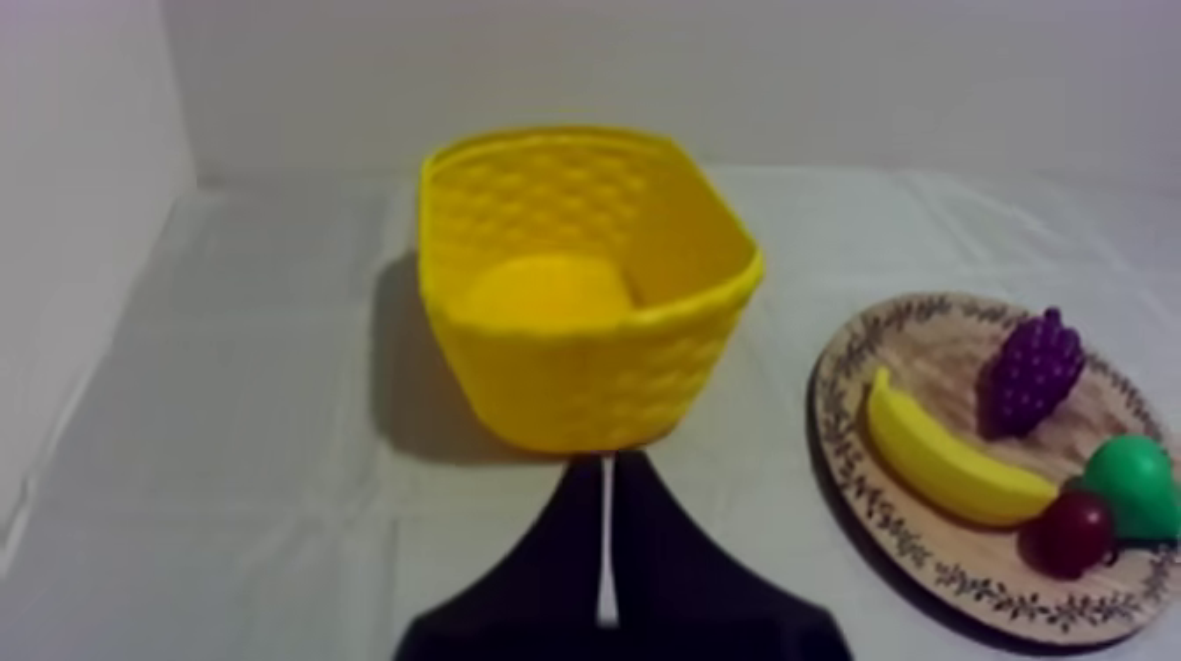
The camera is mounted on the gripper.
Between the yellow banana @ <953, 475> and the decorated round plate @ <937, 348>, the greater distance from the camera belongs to the decorated round plate.
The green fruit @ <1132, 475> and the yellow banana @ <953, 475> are 13.3 centimetres apart.
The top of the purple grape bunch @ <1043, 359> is 5.5 centimetres above the work surface.
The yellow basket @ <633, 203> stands 11.5 centimetres high.
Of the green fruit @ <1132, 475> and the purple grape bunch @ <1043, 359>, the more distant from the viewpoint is the purple grape bunch.
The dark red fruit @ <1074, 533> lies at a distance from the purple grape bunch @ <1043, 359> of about 14.6 centimetres.
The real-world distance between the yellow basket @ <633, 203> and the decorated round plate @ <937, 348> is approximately 27.1 centimetres.
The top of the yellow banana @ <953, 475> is 3.8 centimetres above the work surface.
